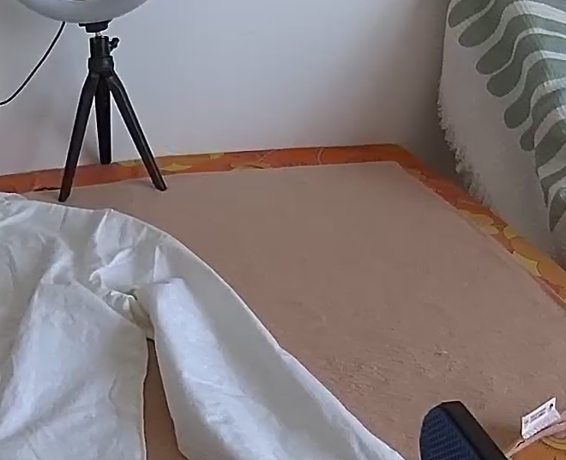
the depth at the spot at [141, 220], in millimeters?
Measured from the camera, the spot at [141, 220] is 585 mm away.
how about the spot at [220, 202], is it farther than 400 mm from the camera
yes
Between the spot at [35, 393] and the spot at [394, 76], which is further from where the shot was taken?
Comparing how far the spot at [394, 76] and the spot at [35, 393] are from the camera, the farther is the spot at [394, 76].
Quick one: depth of the spot at [434, 360], in millimeters?
The spot at [434, 360] has a depth from the camera of 418 mm.
please estimate depth for the spot at [327, 246]
Use millimeters.
From the viewpoint of this photo, the spot at [327, 246] is 562 mm away.
Where along the depth axis is the spot at [302, 106], counting from the camera, in millimeters?
The distance between the lens and the spot at [302, 106] is 806 mm.
How far apart, point to point, are the spot at [394, 76] and the spot at [302, 106], in millimeters?
Measured point to point, the spot at [394, 76] and the spot at [302, 106] are 165 mm apart.
